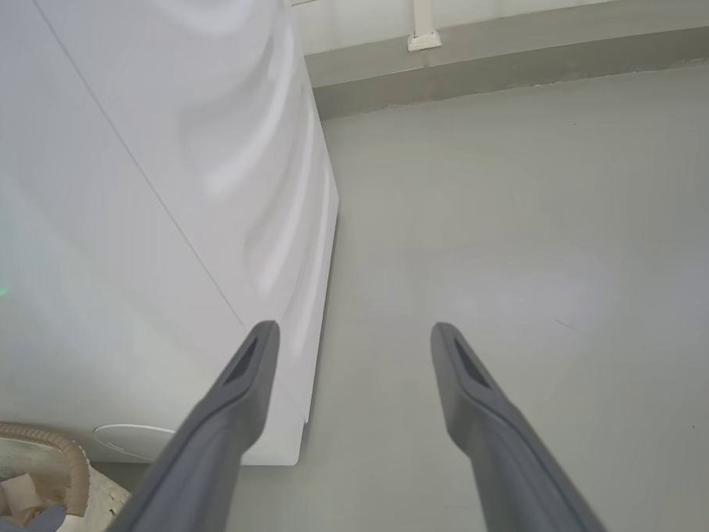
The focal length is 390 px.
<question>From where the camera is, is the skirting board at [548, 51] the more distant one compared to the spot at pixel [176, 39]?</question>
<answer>yes</answer>
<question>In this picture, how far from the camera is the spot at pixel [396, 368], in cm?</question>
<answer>43.7cm</answer>
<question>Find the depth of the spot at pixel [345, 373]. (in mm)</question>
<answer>445mm</answer>
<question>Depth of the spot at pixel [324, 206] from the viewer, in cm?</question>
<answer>53.1cm</answer>
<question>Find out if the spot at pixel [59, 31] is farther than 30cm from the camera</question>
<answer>no</answer>
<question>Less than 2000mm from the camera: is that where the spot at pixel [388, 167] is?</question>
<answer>yes</answer>
